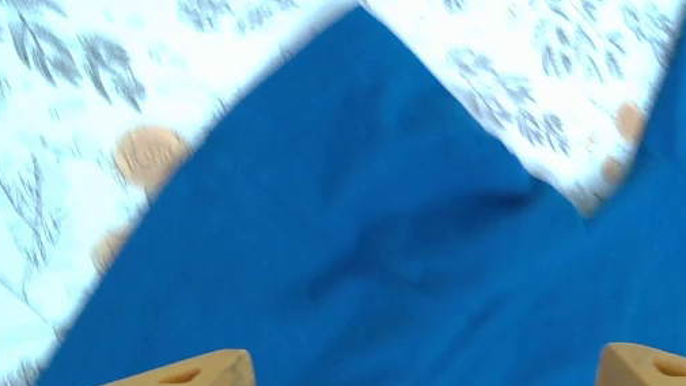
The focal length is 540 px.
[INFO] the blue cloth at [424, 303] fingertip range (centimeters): 18.3
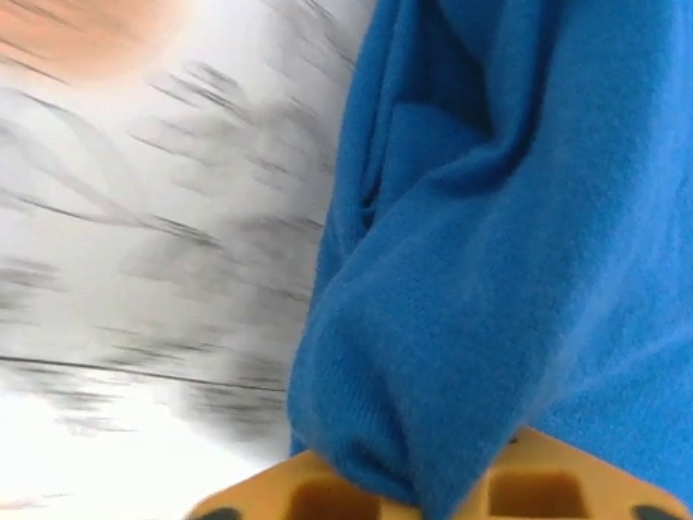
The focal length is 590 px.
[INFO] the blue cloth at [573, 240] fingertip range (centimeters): 4.3
